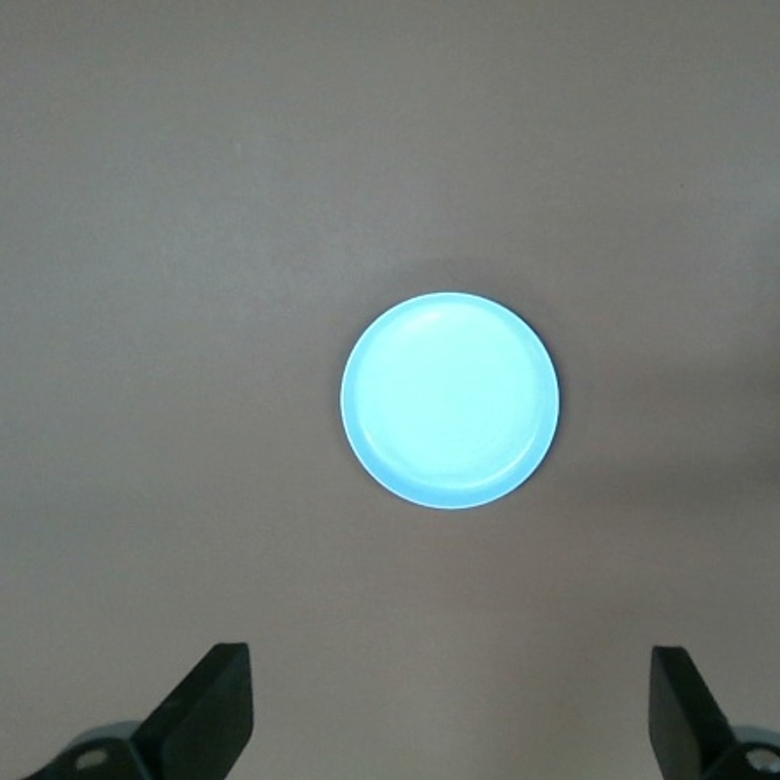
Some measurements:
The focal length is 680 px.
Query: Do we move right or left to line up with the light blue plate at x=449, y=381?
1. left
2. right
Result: 1. left
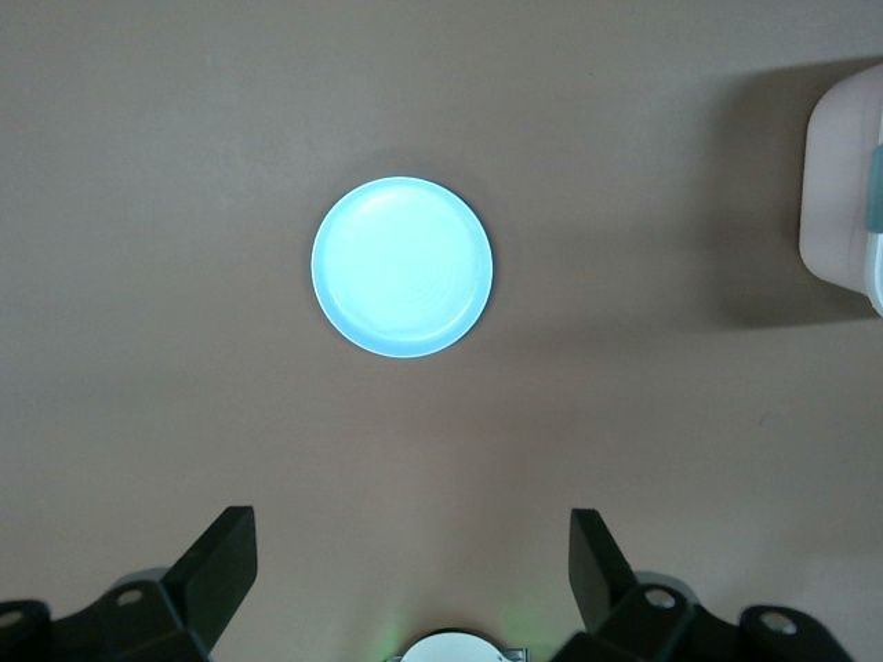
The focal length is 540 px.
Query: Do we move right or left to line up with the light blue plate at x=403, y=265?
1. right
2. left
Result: 2. left
